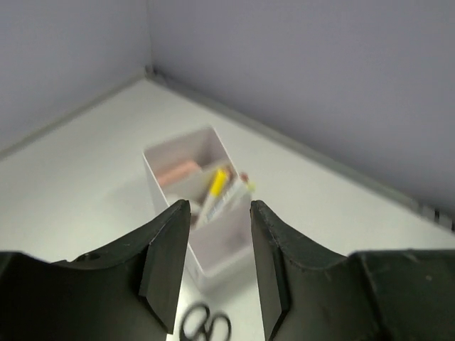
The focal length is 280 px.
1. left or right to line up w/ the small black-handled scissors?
left
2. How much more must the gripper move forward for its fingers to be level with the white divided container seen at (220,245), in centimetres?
8.6
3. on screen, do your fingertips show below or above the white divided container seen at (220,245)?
above
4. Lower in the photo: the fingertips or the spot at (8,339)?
the spot at (8,339)
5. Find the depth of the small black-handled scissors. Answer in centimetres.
32.9
